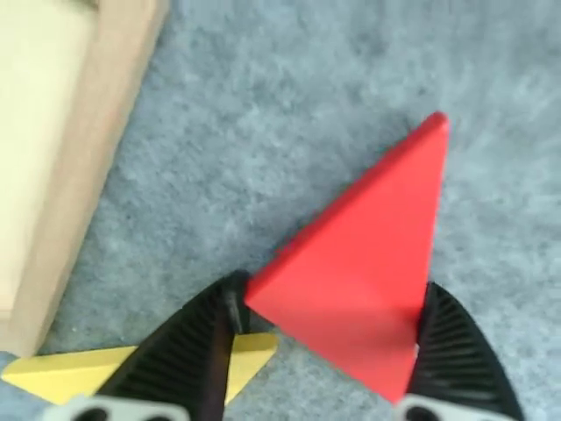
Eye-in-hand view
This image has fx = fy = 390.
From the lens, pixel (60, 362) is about 5.1 inches away.
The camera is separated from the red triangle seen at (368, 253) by 3.8 inches.
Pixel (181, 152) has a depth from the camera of 4.0 inches.
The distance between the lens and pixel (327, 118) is 3.7 inches.
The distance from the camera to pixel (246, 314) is 4.3 inches.
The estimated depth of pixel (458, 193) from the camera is 4.0 inches.
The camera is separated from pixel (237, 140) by 3.9 inches.
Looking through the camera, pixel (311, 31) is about 3.4 inches away.
